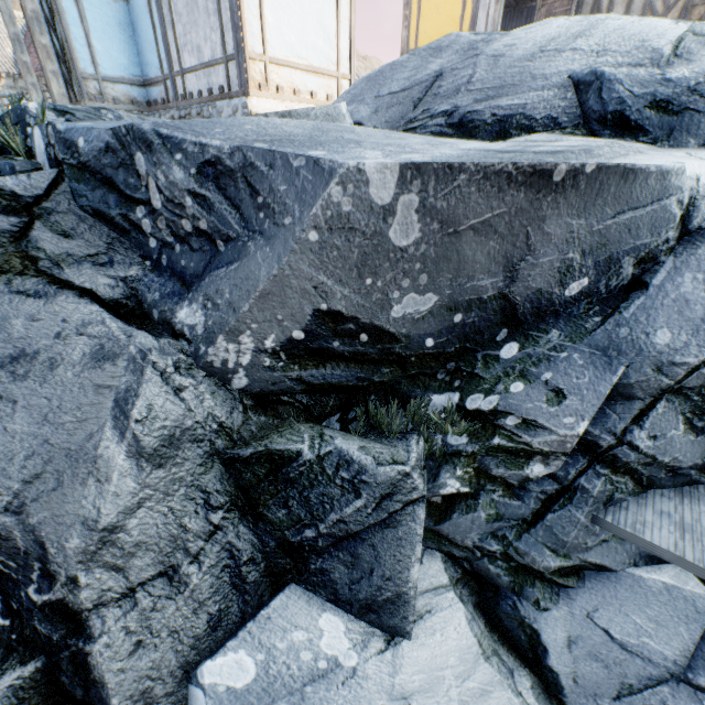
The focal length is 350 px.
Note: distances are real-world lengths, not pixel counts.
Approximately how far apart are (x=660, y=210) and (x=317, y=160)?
2.72m

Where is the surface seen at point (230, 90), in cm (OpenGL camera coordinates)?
(-247, 531, -715)

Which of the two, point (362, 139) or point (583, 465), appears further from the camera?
point (583, 465)

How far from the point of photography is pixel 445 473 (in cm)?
333

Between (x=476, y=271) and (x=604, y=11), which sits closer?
(x=476, y=271)

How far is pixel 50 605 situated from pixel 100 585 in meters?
0.37

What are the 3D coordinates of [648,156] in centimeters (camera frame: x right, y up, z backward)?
(240, 158, -286)

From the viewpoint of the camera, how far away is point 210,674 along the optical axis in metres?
2.56

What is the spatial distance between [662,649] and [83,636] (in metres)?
5.25

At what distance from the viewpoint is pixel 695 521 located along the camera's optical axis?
3406 mm

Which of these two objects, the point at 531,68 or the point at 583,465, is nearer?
the point at 583,465

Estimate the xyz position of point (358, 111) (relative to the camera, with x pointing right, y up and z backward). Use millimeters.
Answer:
(81, 3214, -4707)

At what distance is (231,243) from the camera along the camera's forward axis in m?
2.59

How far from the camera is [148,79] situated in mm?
9234

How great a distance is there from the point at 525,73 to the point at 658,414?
3.97 m

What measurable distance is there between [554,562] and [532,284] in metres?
2.78

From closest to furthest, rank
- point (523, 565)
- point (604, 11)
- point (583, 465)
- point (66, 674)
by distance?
point (66, 674) < point (583, 465) < point (523, 565) < point (604, 11)

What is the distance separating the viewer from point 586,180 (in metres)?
2.54

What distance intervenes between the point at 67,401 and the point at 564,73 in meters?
5.78

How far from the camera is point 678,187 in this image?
2.71 m

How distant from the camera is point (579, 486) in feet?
11.2

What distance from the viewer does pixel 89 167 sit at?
271 centimetres

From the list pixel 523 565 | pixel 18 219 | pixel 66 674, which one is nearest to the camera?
pixel 66 674
